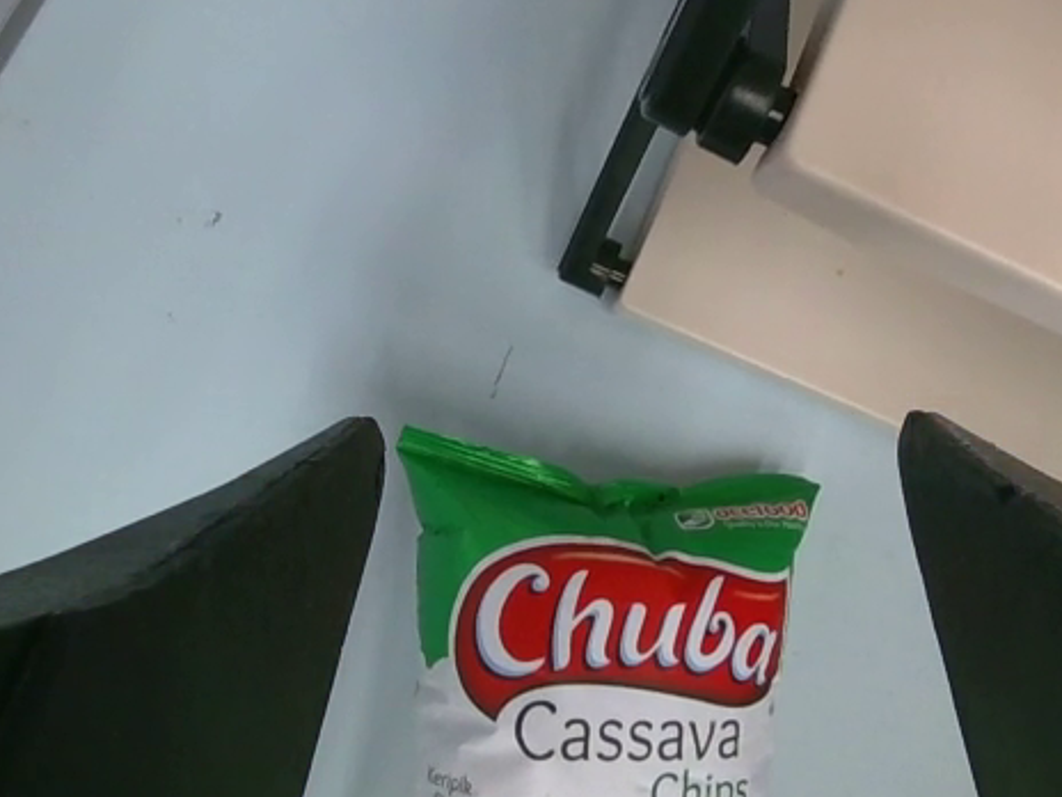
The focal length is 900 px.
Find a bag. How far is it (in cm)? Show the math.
Pixel: (603, 621)
Edges: (422, 650), (781, 650)
Apparent size = 781 - 422 = 359 px
Actual size ≈ 13.5 cm
Depth = focal length × actual size / apparent size = 900 × 13.5 / 359 = 33.8 cm
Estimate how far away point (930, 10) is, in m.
0.20
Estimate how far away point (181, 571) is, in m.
0.09
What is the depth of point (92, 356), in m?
0.37
